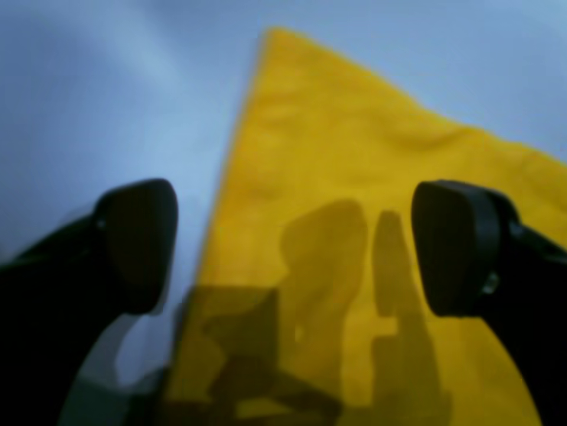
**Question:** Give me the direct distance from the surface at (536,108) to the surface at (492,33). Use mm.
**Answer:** about 48 mm

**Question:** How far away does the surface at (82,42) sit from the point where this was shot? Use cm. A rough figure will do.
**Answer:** about 11 cm

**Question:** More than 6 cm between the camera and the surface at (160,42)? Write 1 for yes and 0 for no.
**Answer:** 1

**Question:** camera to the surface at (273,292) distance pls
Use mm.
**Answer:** about 124 mm

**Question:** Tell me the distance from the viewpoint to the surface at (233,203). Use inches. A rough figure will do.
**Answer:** about 5 in

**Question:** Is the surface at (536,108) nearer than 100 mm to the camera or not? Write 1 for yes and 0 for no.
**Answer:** 0

